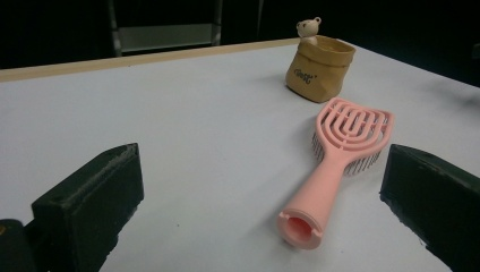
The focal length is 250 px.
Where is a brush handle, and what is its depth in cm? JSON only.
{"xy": [302, 219], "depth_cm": 15.8}
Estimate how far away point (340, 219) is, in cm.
20.2
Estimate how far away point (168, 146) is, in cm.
24.4
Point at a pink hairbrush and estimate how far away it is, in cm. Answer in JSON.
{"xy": [353, 127], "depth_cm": 26.3}
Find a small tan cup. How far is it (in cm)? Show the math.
Pixel: (322, 60)
Endpoints: (294, 57), (343, 78)
Size in the image = √((343 - 294)² + (78 - 57)²) = 53 px
Physical size ≈ 7.6 cm
Distance = focal length · physical size / size in the image = 250 · 7.6 / 53 = 35.8 cm
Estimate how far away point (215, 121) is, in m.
0.29
